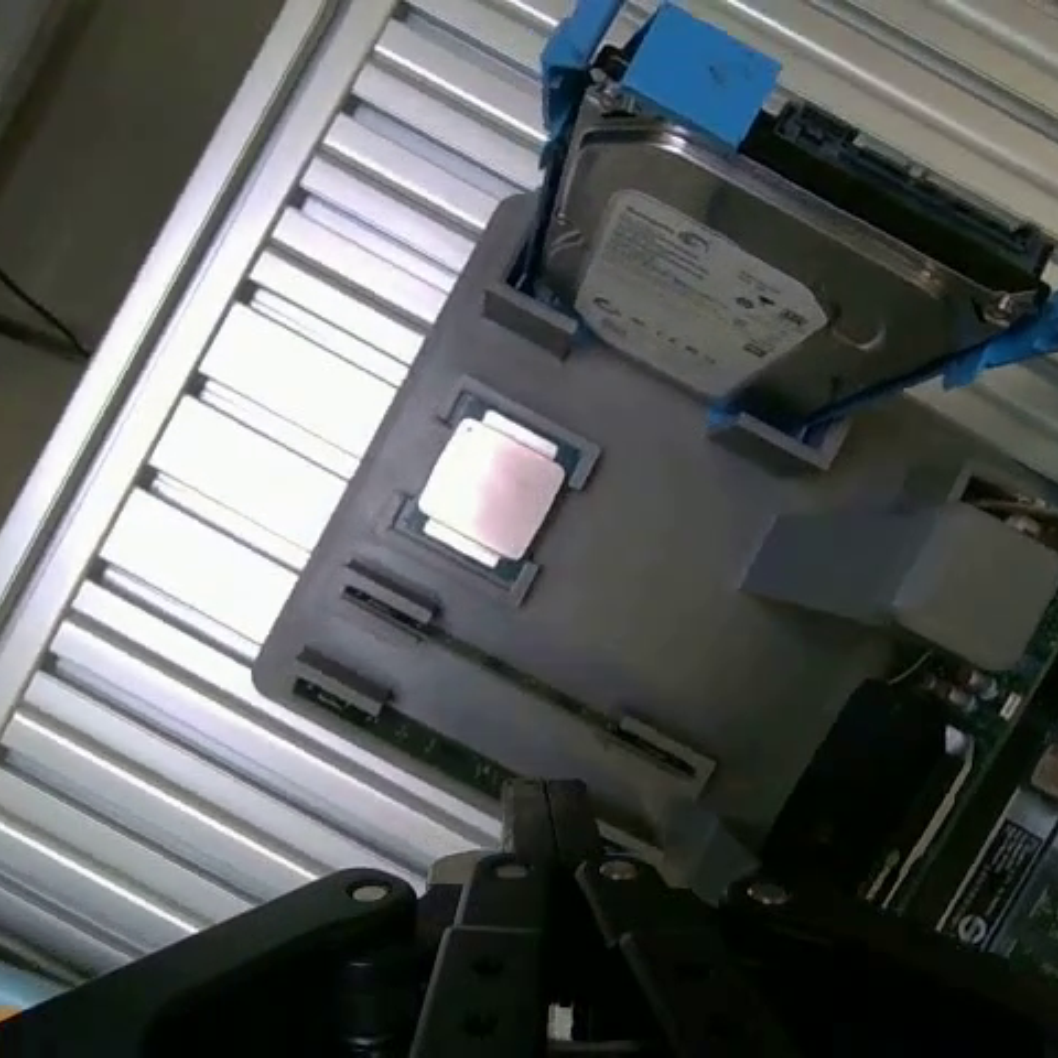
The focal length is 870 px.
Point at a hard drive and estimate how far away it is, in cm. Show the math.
Pixel: (796, 270)
Edges: (561, 180), (985, 336)
Span in the image = sqrt((985 - 561)^2 + (336 - 180)^2) = 452 px
Real span: about 10.2 cm
Depth = focal length * real span / span in the image = 870 * 10.2 / 452 = 19.6 cm
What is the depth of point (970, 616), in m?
0.180
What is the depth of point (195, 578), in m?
0.327
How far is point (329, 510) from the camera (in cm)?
32.5
